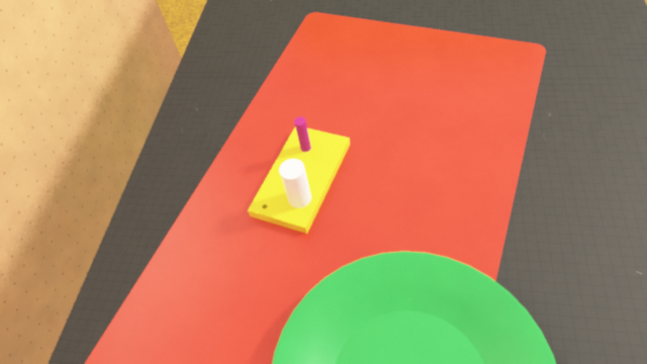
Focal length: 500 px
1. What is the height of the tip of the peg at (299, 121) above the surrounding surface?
4.2 centimetres
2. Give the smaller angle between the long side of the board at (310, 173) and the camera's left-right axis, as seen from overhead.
68 deg
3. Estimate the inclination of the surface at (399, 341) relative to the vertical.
90 deg
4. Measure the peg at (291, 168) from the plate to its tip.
4.8 centimetres
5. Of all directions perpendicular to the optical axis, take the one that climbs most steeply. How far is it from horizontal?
37 deg
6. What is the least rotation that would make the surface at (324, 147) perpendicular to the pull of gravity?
0 deg
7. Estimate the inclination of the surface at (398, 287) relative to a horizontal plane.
27 deg
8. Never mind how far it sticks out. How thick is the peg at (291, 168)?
2.3 centimetres
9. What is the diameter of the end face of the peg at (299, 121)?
1.1 centimetres
